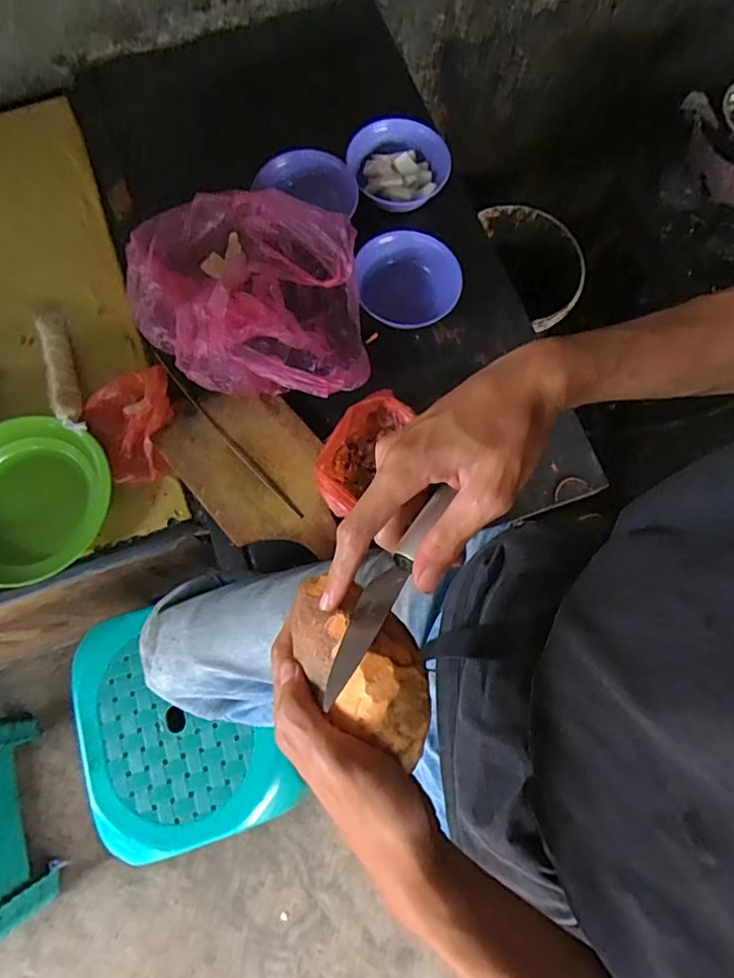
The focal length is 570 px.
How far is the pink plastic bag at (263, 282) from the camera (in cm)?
73.7
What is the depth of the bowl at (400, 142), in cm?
81.8
